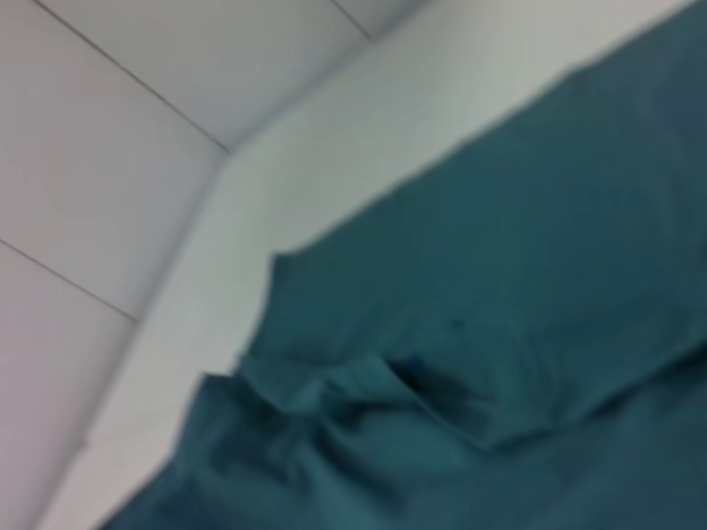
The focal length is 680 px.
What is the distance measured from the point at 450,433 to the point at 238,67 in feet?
2.685

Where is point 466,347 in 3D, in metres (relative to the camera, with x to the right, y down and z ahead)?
(0.074, 0.054, 0.448)

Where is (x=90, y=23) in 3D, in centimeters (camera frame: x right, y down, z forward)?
(-39.9, -36.7, 105.7)

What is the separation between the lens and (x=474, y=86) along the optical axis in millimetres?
668

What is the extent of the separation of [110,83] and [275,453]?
788 millimetres

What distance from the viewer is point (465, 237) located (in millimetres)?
525

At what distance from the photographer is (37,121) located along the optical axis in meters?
1.023

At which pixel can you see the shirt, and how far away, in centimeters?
[537, 288], 43.0 centimeters

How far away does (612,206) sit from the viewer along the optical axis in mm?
423

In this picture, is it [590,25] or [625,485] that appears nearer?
[625,485]

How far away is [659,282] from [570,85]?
0.234 meters

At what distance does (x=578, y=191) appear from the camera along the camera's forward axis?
17.92 inches

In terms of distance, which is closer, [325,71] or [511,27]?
[511,27]

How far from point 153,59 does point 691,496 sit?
101.9 centimetres

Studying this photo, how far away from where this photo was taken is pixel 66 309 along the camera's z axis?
996 millimetres

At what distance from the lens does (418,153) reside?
2.206ft

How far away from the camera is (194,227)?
1151 millimetres

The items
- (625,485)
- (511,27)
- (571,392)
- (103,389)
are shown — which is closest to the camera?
(625,485)
